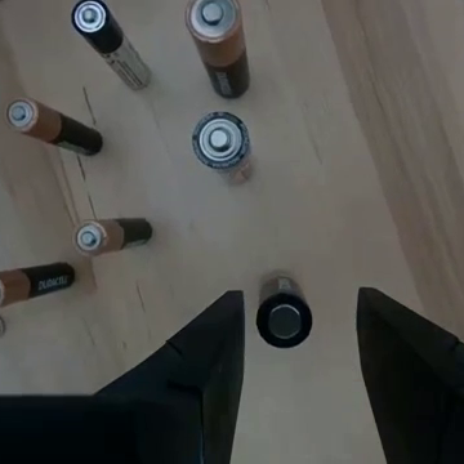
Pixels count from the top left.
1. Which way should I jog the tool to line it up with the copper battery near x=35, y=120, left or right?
left
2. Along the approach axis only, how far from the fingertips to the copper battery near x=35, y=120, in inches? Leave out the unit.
0.7
